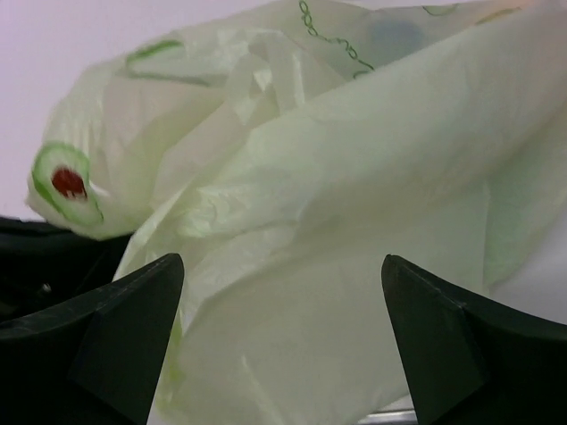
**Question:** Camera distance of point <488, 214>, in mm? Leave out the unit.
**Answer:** 308

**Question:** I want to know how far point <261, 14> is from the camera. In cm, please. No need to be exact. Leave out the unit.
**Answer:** 37

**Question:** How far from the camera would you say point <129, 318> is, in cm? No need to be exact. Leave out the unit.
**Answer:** 10

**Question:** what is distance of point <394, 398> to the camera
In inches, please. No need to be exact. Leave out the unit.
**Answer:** 13

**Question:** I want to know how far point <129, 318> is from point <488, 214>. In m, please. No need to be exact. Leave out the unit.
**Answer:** 0.31

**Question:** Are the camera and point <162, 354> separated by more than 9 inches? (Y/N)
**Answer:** N

